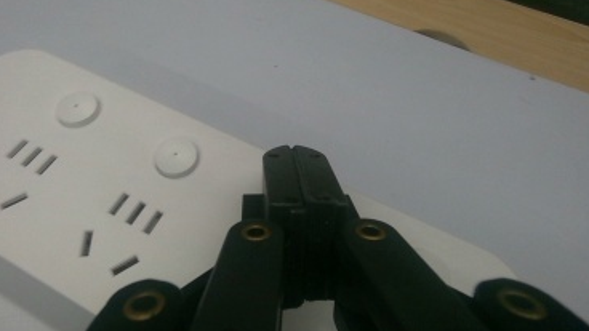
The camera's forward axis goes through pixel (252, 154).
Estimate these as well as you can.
in camera coordinates (x forward, y left, z up), what is the position of the white power strip? use centimetres. -> (10.8, 5.2, -0.9)
What translation vector, in centimetres, points from the camera to the round button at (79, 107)? Axes: x forward, y left, z up. -> (12.2, 6.1, 1.6)
